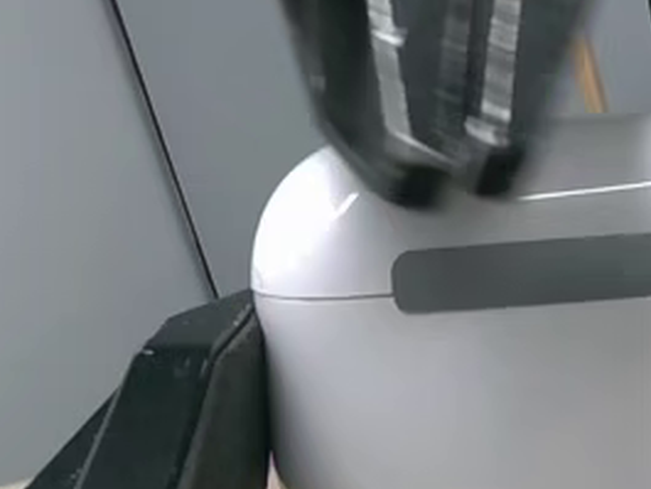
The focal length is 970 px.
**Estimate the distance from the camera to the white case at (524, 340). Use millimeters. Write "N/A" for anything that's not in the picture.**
85 millimetres

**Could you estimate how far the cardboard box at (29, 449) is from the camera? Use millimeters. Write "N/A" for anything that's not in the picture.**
N/A

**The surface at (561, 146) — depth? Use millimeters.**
84 millimetres

